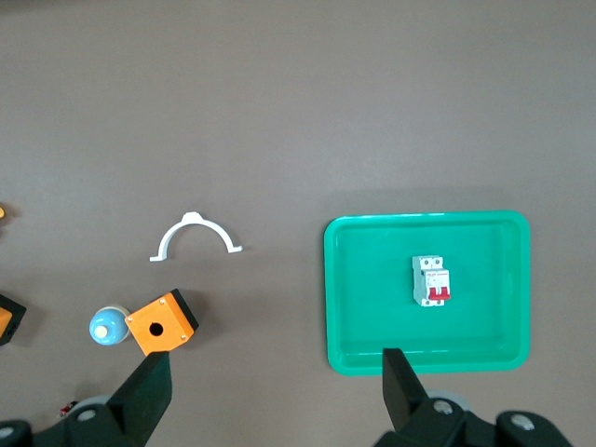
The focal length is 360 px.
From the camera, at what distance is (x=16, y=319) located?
0.593 metres

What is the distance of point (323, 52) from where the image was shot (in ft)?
1.926

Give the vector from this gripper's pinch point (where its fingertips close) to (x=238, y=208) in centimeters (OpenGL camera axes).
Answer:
(-9.2, 8.8, -43.9)

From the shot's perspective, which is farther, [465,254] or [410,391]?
[465,254]

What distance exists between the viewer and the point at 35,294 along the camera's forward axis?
2.005ft

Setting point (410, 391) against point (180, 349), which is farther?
point (180, 349)

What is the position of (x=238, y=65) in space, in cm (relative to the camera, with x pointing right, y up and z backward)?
(-10.1, 26.1, -58.9)

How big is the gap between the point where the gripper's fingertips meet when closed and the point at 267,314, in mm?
461

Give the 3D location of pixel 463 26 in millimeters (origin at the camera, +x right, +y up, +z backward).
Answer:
(267, 325, -584)

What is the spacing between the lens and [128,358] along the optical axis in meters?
0.617

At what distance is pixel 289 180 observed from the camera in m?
0.600

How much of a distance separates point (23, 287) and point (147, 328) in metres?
0.252

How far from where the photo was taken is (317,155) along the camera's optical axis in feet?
1.959

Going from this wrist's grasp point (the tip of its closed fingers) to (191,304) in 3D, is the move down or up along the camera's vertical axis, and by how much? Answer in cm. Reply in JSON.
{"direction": "down", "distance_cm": 7.5}

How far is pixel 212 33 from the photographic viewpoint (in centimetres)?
58.6

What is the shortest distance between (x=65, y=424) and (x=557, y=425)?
0.787m

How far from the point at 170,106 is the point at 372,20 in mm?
360

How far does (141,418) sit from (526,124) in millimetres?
680

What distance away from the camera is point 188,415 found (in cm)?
62.3

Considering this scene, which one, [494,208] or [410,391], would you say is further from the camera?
[494,208]

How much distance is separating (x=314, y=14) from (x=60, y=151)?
47.7cm

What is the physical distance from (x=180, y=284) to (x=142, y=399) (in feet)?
1.679

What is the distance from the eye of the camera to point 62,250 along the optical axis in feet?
1.990

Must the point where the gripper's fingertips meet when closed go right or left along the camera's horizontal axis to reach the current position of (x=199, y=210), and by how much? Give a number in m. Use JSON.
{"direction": "left", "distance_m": 0.157}

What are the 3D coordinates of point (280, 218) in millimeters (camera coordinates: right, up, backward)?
(-32, 11, -603)
